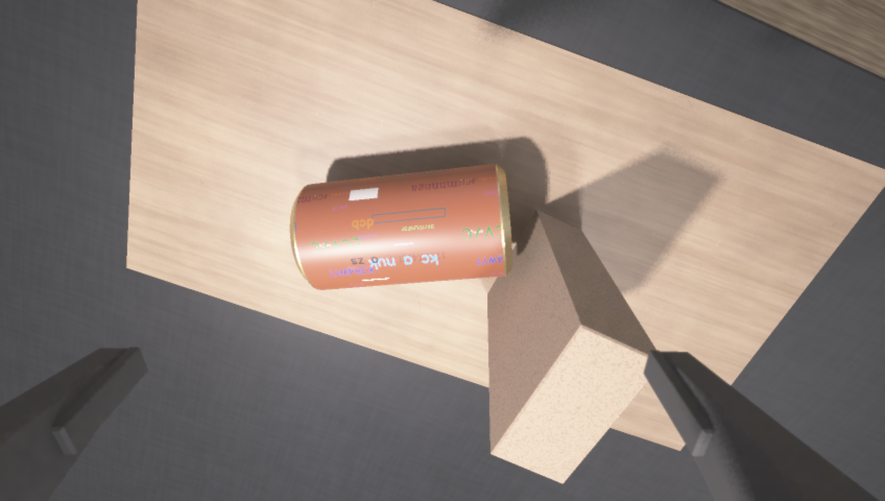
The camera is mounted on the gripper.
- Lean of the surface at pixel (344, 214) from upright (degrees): 52
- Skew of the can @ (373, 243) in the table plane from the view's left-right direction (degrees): 7
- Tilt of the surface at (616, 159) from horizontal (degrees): 0
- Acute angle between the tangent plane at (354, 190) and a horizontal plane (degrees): 67
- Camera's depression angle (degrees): 67
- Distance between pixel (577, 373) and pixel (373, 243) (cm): 12.4
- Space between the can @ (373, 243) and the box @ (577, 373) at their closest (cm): 0.4
